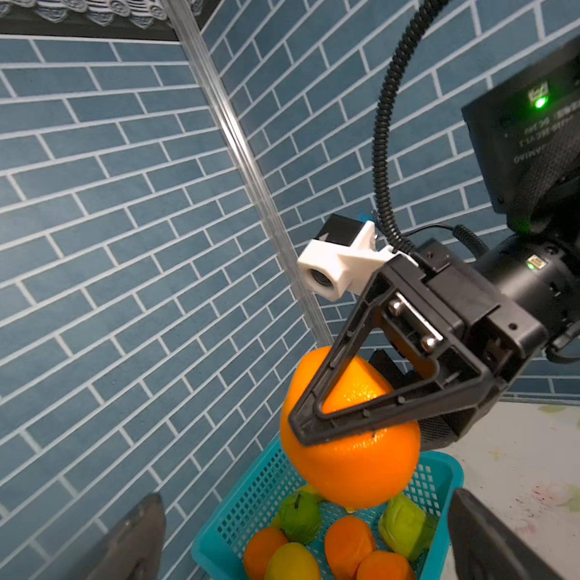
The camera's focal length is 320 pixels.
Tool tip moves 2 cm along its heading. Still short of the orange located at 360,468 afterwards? yes
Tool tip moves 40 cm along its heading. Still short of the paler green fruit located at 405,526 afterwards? no
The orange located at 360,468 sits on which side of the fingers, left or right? right
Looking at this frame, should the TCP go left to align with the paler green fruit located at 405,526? no
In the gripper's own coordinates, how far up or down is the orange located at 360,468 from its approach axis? 3.0 cm down
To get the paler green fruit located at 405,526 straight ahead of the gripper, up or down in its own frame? down
